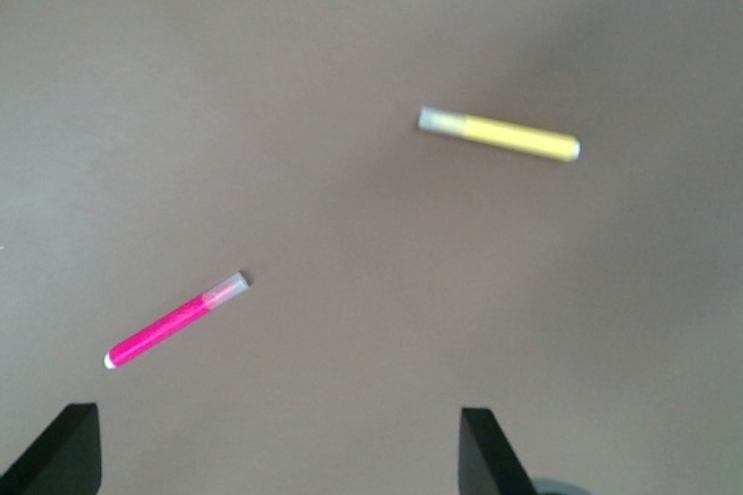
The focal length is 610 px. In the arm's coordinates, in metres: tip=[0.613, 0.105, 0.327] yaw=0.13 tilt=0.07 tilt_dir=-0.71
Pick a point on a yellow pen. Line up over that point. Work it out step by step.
Yellow pen: at (497, 135)
Spot straight below the gripper: (288, 204)
Offset right in the picture ≈ 0.167 m
Offset up in the picture ≈ 0.054 m
Picture right, in the arm's axes = (cos(yaw), sin(yaw)) = (cos(0.13), sin(0.13)) = (0.992, 0.130)
Picture up, in the arm's axes = (-sin(yaw), cos(yaw)) = (-0.130, 0.992)
Move = offset right × picture right + offset up × picture up = 0.167 × (0.992, 0.130) + 0.054 × (-0.130, 0.992) = (0.159, 0.075) m
Target = tip + move = (0.613, 0.105) + (0.159, 0.075) = (0.772, 0.180) m
Length of the move = √(0.159² + 0.075²) = 0.176 m
Lined up to begin with (within 0.02 m)? 0.176 ≥ 0.02, so no
